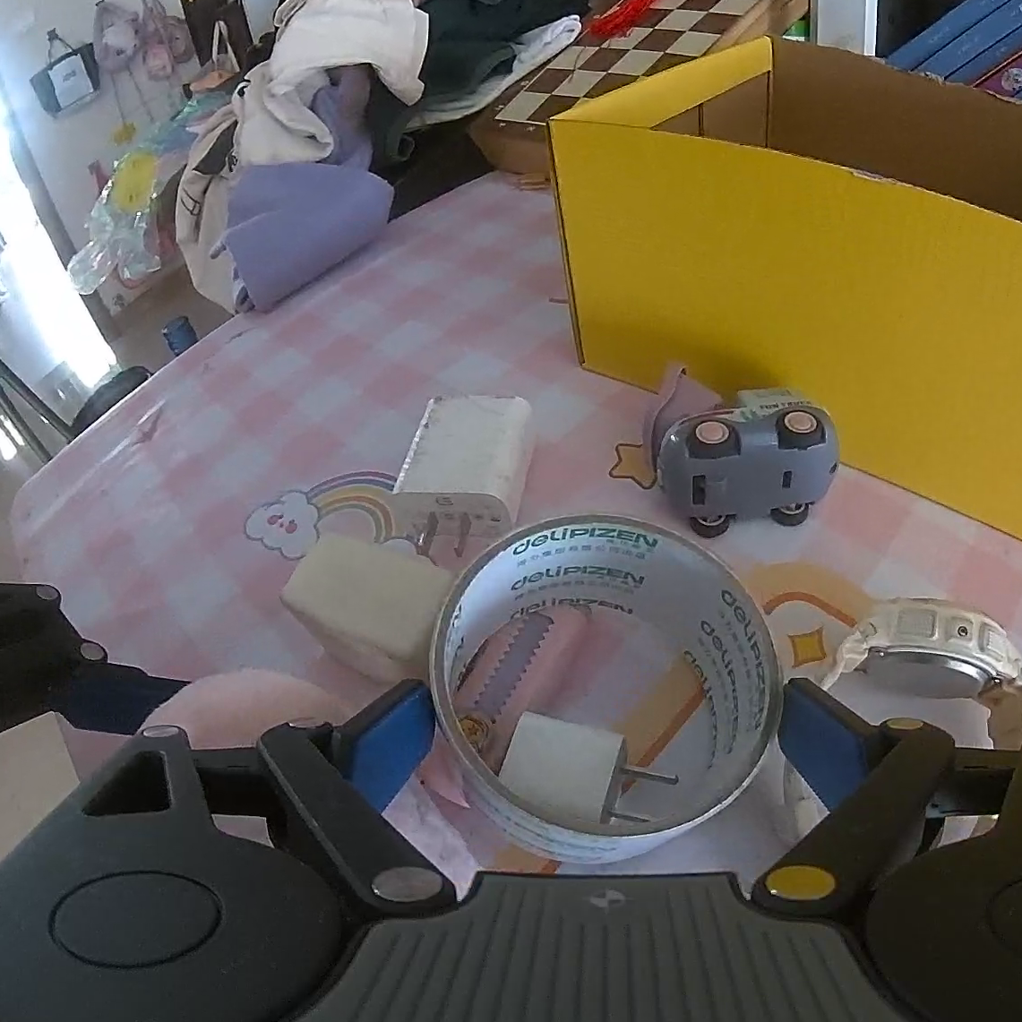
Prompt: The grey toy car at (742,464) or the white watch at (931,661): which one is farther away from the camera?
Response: grey toy car

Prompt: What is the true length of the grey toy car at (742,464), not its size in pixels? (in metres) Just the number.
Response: 0.061

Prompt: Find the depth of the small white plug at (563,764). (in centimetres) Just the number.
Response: 16.1

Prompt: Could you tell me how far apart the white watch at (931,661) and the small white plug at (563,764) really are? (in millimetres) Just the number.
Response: 98

